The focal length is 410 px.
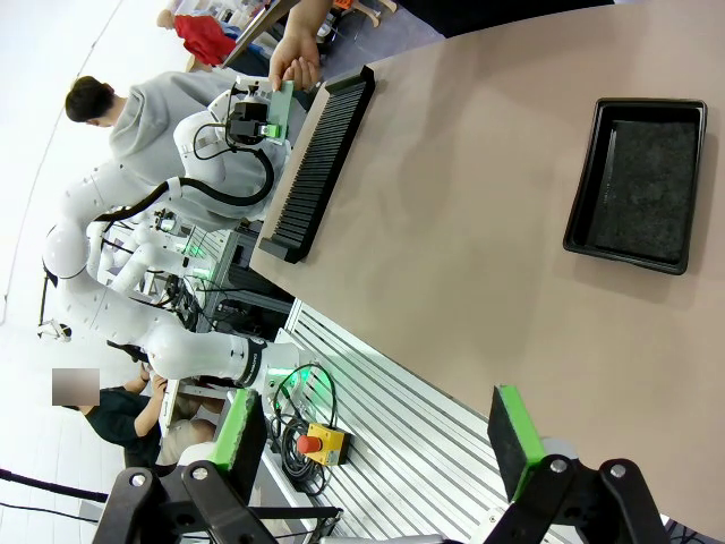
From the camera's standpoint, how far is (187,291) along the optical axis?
2063 mm

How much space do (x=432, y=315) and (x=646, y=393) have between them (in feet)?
1.00

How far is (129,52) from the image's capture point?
3.49 m

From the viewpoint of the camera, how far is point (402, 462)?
0.70m

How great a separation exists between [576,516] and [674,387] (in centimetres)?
29.7

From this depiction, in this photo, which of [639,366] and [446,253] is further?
[446,253]

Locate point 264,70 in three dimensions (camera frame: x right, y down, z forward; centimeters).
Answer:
(-88.0, -184.3, 319.6)

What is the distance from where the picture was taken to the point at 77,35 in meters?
3.10

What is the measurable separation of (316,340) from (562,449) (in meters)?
0.96

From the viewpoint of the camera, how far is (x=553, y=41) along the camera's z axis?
0.49m

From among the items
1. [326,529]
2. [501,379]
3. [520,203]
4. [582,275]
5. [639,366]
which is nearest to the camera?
[639,366]

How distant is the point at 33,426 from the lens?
2426mm

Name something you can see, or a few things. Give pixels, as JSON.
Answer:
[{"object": "PCB", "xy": [282, 101]}]

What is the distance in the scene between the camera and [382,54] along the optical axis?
2.81 m

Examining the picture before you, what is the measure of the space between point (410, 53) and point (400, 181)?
340 millimetres

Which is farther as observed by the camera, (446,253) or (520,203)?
(446,253)

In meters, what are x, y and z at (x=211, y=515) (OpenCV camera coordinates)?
(-0.037, 0.056, 0.081)

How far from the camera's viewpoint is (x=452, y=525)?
0.57m
